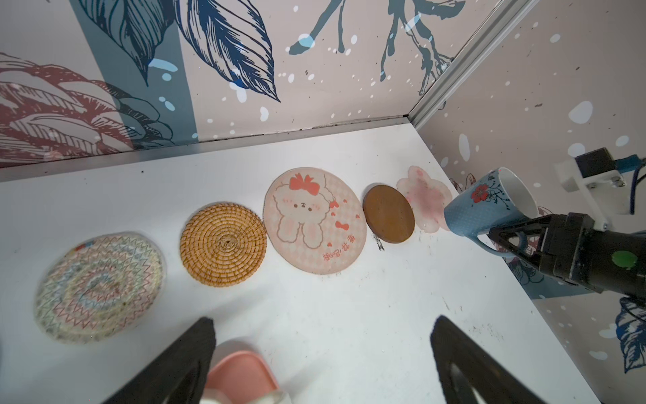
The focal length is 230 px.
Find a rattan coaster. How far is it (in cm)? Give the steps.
Pixel: (224, 244)
Endpoints: (182, 233), (264, 256)
Size in the image = √((264 − 182)² + (256 − 233)²) = 85 px
Actual size ≈ 10.8 cm
Distance from the camera = focal length × actual size ÷ size in the image = 230 × 10.8 ÷ 85 = 29.2 cm
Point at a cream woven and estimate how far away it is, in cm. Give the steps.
Pixel: (100, 283)
Endpoints: (80, 243), (117, 333)
Size in the image = √((117 − 80)² + (333 − 243)²) = 97 px
Actual size ≈ 10.1 cm
Distance from the camera = focal length × actual size ÷ size in the image = 230 × 10.1 ÷ 97 = 23.9 cm
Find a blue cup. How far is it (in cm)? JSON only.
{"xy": [490, 206], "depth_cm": 32.8}
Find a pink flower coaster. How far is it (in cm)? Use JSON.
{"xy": [424, 196], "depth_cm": 49.9}
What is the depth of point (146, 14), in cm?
23.6
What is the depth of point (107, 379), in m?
0.216
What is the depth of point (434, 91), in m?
0.588
